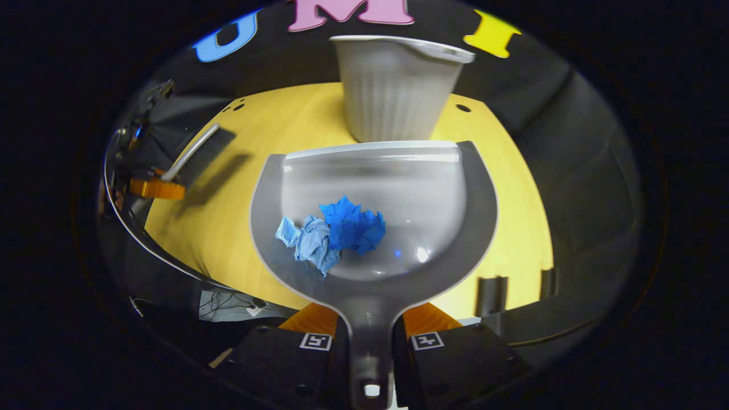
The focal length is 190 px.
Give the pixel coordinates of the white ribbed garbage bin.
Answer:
[393, 90]

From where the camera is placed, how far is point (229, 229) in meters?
0.185

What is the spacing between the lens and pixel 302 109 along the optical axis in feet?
0.947

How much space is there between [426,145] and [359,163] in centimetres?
6.9

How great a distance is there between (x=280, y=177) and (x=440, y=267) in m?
0.172

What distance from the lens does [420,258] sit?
139mm

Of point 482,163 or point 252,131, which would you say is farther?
point 252,131

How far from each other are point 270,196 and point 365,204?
8.8 cm

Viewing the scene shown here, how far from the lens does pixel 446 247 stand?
0.138 m

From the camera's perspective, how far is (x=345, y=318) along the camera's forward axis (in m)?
0.092

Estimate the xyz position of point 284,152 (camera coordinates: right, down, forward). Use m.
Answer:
(-0.117, -0.092, 0.233)

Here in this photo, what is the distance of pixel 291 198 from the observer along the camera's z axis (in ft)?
0.556

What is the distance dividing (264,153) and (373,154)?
18.3 centimetres

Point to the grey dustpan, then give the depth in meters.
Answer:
(467, 199), 0.145 meters

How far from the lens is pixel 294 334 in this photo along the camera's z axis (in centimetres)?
6.1

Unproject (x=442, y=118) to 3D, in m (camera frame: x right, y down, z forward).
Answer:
(0.144, -0.192, 0.280)

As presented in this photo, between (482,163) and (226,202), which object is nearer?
(482,163)

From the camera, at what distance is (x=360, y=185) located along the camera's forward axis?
0.538ft

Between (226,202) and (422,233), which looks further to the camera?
(226,202)

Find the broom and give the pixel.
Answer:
(193, 154)
